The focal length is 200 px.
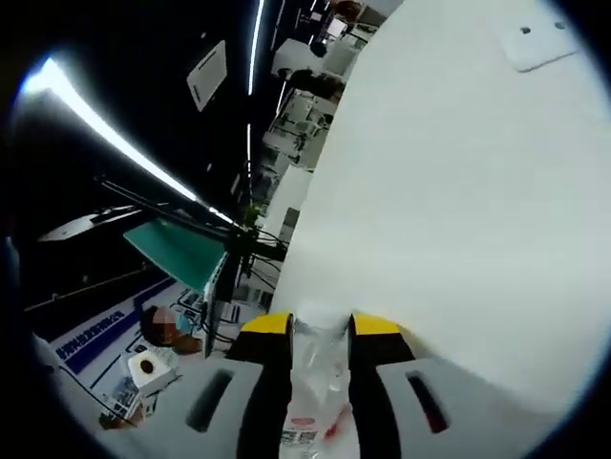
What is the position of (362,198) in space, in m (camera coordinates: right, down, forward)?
(0.045, -0.025, 0.193)

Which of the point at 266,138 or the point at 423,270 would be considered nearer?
the point at 423,270

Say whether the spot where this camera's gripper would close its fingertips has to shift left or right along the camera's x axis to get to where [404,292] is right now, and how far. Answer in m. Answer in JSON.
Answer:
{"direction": "right", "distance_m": 0.038}

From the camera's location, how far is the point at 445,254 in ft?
0.271

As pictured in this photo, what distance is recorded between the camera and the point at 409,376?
4.9cm

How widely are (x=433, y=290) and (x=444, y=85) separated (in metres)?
0.147

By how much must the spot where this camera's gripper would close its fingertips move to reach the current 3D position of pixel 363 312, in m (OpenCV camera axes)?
(0.021, 0.006, 0.001)

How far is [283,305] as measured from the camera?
0.342 m

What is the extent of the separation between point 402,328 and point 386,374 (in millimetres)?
46

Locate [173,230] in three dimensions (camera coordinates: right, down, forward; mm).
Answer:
(-410, 21, 472)

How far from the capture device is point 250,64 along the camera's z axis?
373.9 centimetres

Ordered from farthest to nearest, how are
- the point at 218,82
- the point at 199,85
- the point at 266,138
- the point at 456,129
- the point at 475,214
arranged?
the point at 266,138, the point at 218,82, the point at 199,85, the point at 456,129, the point at 475,214

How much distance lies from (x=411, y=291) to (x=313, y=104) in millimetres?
4334

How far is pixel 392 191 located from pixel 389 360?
11.8 centimetres

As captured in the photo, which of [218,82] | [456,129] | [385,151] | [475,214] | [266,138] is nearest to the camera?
[475,214]

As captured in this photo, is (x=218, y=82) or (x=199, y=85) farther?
(x=218, y=82)

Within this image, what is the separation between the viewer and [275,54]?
3922 mm

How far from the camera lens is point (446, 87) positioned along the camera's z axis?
10.2 cm

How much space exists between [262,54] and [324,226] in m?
5.963

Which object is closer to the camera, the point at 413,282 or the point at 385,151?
the point at 413,282

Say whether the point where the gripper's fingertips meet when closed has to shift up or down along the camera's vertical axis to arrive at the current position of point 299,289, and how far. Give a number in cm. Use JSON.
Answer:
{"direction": "down", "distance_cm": 4.1}

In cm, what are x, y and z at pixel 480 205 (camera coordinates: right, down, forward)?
(7.4, -0.8, 6.9)

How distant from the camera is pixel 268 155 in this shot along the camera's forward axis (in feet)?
16.723

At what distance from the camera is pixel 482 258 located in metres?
0.061

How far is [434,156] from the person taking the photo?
0.352 feet

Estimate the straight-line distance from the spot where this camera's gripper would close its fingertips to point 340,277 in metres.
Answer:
0.054

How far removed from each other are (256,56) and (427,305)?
5923mm
